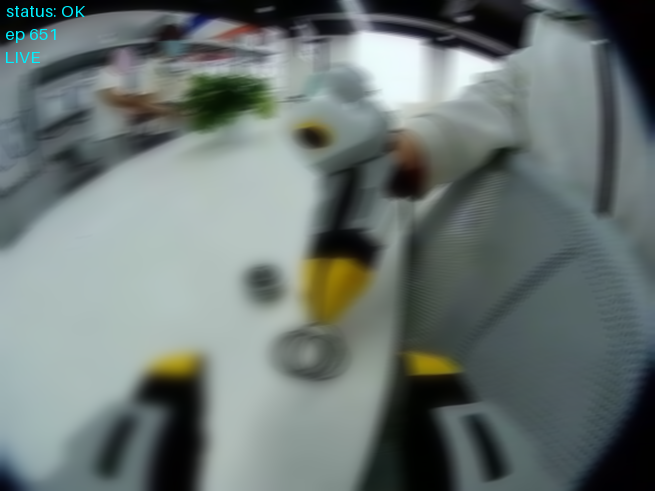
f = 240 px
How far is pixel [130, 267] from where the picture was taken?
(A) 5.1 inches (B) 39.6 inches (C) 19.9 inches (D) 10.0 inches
D

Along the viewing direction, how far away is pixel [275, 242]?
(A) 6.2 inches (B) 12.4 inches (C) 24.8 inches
B

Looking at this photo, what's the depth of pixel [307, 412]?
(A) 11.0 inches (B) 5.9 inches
B

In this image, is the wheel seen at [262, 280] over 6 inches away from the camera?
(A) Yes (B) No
A

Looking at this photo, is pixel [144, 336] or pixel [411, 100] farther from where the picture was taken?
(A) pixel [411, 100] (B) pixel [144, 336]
A

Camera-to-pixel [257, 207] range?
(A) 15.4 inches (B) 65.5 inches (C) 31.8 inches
A

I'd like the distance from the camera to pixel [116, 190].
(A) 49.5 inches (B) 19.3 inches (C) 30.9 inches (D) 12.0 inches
B

